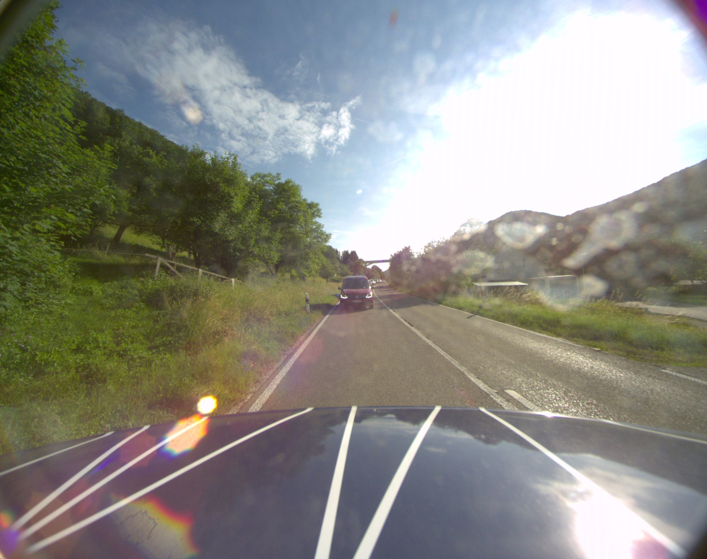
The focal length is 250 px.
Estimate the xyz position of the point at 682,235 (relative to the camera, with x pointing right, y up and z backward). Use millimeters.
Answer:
(69561, 9976, -52737)

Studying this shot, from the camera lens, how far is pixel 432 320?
9.31 m

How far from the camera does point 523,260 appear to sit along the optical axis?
118ft

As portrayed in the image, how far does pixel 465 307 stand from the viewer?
37.5ft

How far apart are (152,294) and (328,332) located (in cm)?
639

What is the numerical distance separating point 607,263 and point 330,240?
37184 mm

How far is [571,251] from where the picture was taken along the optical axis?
38042mm

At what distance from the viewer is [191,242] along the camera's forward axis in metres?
13.8

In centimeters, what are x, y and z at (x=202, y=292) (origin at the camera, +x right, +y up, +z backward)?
(-533, -37, -868)

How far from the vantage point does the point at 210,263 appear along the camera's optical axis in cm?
1455

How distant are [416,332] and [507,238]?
36085 mm

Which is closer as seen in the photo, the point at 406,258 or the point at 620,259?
the point at 620,259

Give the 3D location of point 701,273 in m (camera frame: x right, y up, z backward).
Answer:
(50.70, 1.20, -36.32)

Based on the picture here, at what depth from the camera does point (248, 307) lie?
9351 millimetres

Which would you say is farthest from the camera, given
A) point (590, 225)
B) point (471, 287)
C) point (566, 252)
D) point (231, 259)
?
point (566, 252)

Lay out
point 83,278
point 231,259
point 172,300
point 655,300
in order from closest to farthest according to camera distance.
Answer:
1. point 172,300
2. point 83,278
3. point 231,259
4. point 655,300

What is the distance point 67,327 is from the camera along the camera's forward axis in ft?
18.5

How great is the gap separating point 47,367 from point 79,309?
3759 millimetres

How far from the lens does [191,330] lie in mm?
6603

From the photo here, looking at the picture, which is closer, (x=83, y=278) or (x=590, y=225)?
(x=83, y=278)

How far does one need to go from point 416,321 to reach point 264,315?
18.5 ft

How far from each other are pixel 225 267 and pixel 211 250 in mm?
1233

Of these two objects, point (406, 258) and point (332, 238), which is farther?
point (406, 258)
